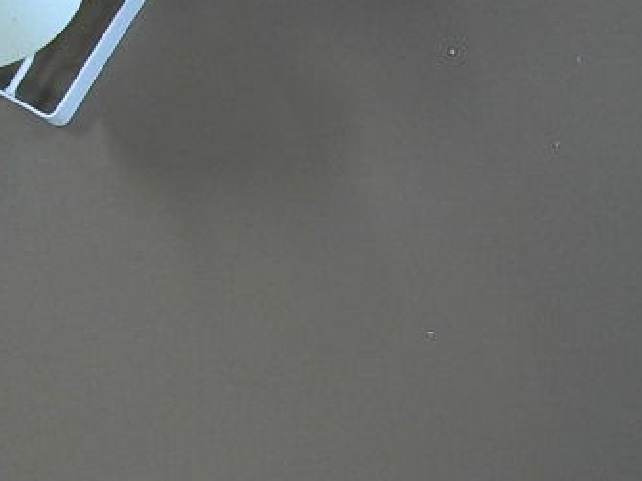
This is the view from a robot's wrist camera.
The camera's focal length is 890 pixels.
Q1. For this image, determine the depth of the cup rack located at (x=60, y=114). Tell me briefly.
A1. The cup rack located at (x=60, y=114) sits about 433 mm away.

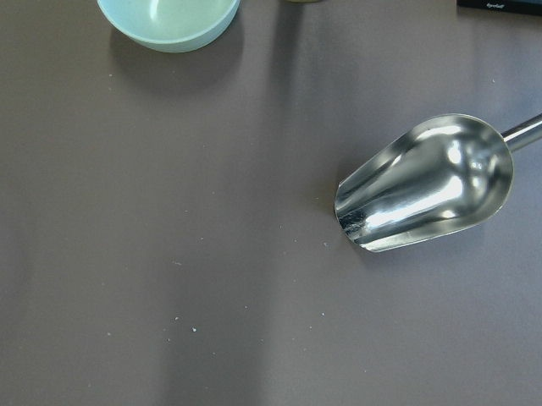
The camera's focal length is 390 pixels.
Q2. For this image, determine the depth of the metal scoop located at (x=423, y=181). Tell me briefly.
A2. The metal scoop located at (x=423, y=181) sits about 339 mm away.

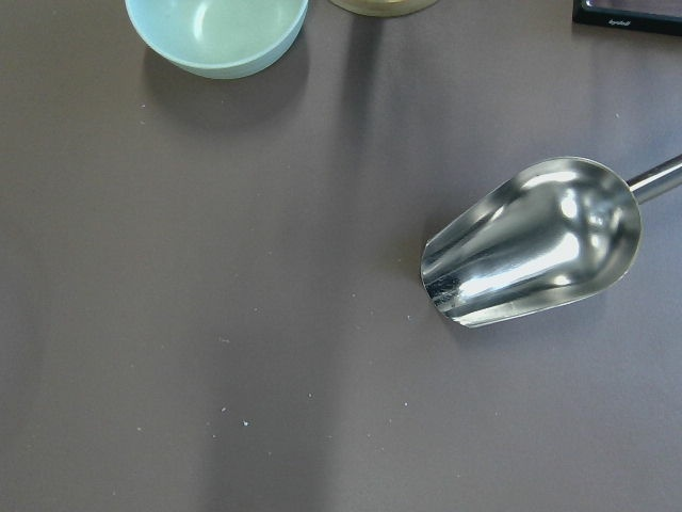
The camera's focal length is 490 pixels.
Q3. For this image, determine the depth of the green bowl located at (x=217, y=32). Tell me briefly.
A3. The green bowl located at (x=217, y=32) sits about 399 mm away.

